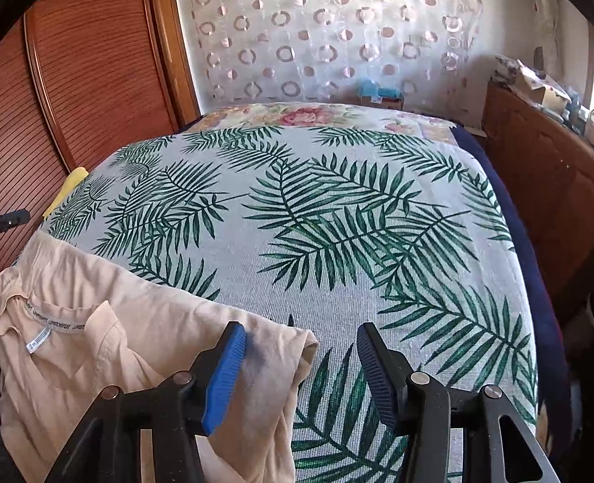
viewer distance to point (423, 167): 259 mm
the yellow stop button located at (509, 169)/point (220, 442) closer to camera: No yellow stop button visible
estimated 3D distance, point (265, 468) to point (251, 223): 179 mm
palm-leaf cover (x, y): (345, 228)
